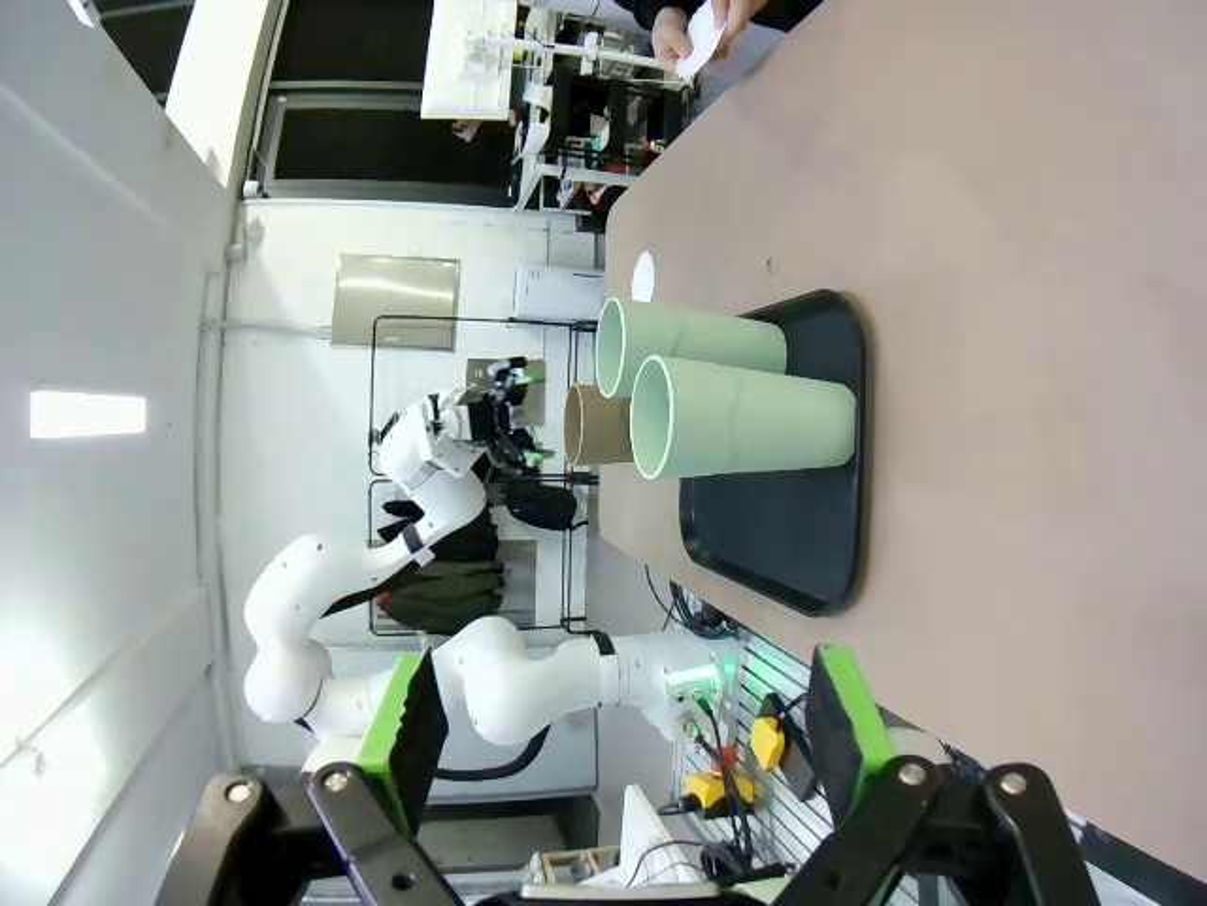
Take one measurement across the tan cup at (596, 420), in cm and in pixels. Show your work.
True span: about 7.5 cm
Edges: (594, 388), (599, 463)
Apparent span = sqrt((599 - 594)^2 + (463 - 388)^2) = 75 px
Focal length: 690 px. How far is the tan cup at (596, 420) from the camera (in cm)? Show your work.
Distance from the camera = focal length * true span / apparent span = 690 * 7.5 / 75 = 69.0 cm
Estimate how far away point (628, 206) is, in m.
1.056
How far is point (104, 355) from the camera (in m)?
2.269
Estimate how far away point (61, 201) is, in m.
1.706
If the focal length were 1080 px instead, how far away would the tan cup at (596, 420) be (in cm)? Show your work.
Distance from the camera = focal length * true span / apparent span = 1080 * 7.5 / 75 = 108.0 cm
